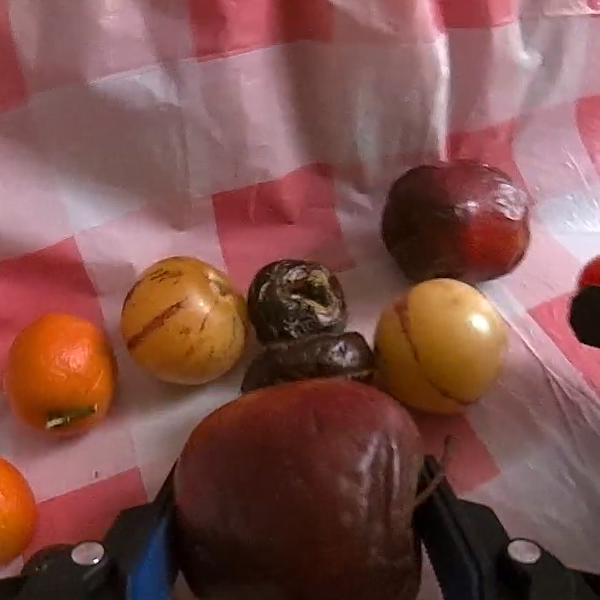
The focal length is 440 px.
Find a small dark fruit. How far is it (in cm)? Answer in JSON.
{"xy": [314, 356], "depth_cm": 13.0}
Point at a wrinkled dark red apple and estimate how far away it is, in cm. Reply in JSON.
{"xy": [453, 220], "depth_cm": 15.9}
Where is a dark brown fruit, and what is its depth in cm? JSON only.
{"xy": [294, 482], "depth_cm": 7.8}
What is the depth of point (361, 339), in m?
0.138
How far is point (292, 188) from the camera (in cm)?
18.0
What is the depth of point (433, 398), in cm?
13.4
